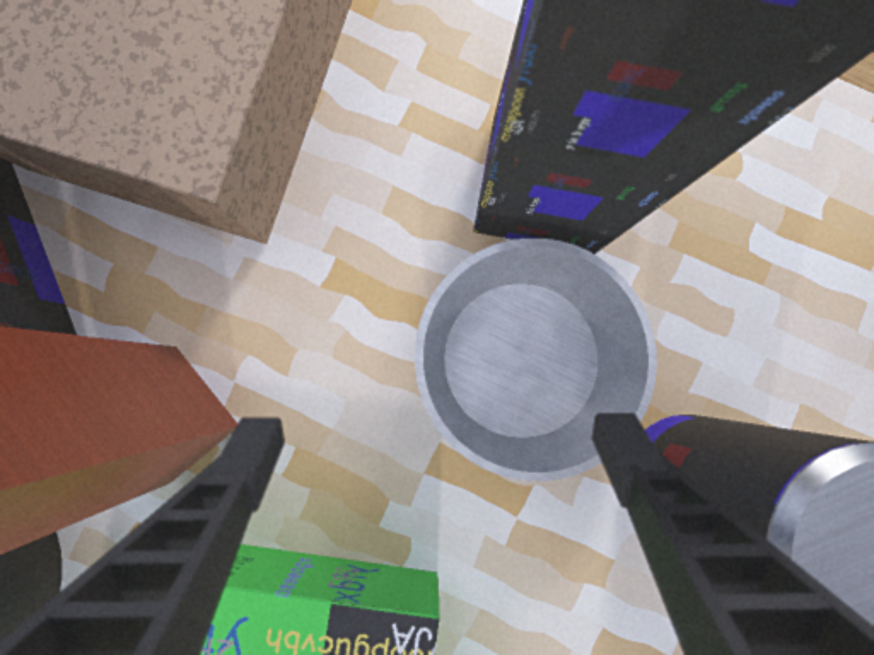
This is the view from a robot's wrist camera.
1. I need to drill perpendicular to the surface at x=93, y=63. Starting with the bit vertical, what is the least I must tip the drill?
Approximately 0 degrees
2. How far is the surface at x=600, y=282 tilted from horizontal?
Approximately 79 degrees
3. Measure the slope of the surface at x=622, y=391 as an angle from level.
Approximately 74 degrees
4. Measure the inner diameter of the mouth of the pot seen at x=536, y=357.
Approximately 0.098 metres
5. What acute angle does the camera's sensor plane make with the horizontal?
Approximately 5 degrees
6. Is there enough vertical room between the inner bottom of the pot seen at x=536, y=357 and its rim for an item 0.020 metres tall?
Yes
